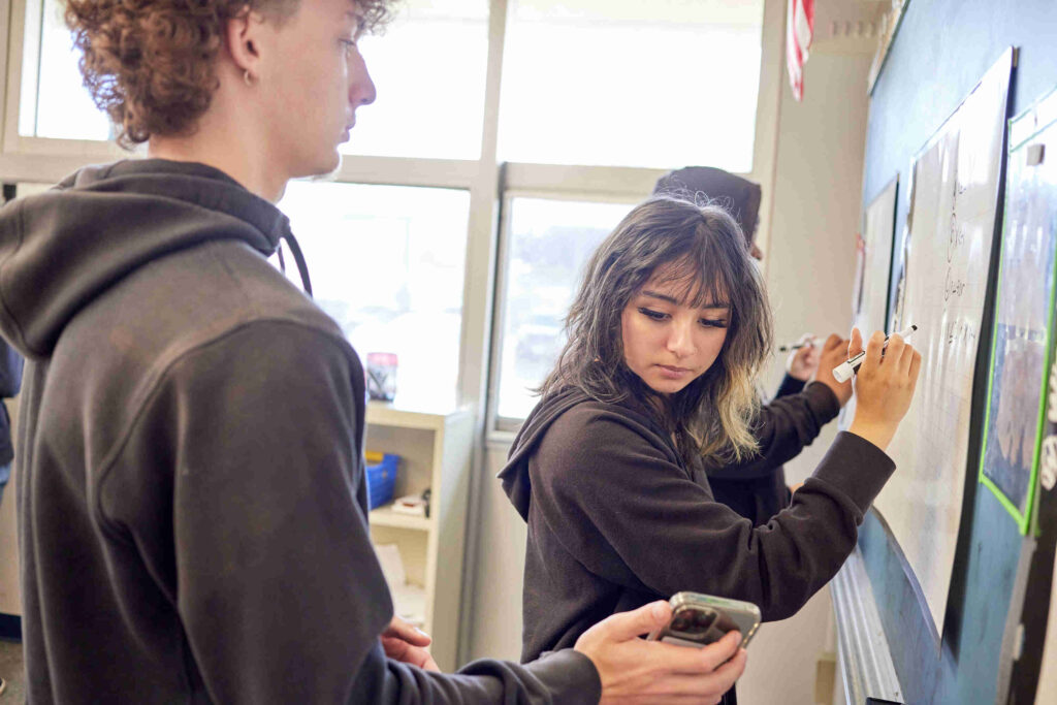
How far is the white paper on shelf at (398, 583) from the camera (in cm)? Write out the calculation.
Edge pixels: (392, 543), (418, 627)
Actual size ≈ 30.7 cm
Size in the image = √((418 - 392)² + (627 - 543)²) = 88 px
Focal length ≈ 870 px
Distance from the camera = focal length · actual size / size in the image = 870 · 30.7 / 88 = 303.5 cm
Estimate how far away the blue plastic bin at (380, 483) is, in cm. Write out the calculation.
Edge pixels: (376, 451), (376, 509)
Actual size ≈ 20.0 cm
Size in the image = 509 - 451 = 58 px
Distance from the camera = focal length · actual size / size in the image = 870 · 20.0 / 58 = 300.0 cm
